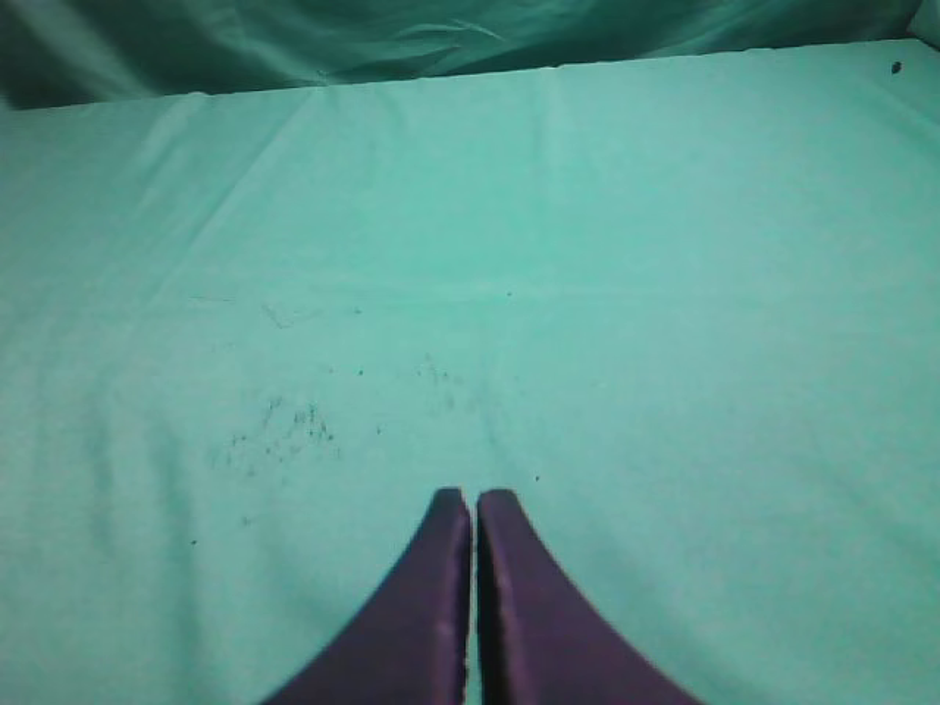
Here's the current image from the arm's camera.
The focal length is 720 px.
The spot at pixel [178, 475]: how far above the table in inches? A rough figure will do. 0 inches
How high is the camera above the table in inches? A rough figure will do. 9 inches
